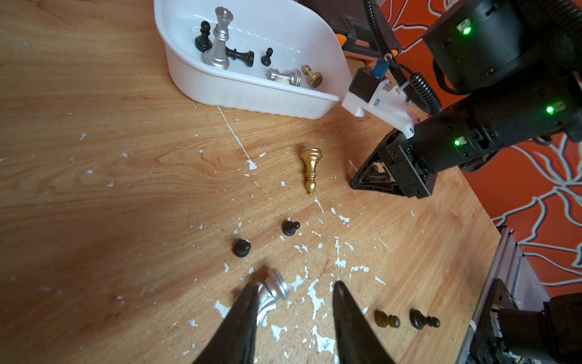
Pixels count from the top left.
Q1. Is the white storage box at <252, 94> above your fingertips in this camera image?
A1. Yes.

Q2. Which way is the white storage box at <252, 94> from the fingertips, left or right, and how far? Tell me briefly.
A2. For the white storage box at <252, 94>: 4.8 centimetres left.

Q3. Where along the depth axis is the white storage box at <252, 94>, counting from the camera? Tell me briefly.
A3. Roughly 23.0 centimetres.

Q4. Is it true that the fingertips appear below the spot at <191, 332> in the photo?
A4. No.

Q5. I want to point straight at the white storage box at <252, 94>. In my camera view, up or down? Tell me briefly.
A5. In the picture, up.

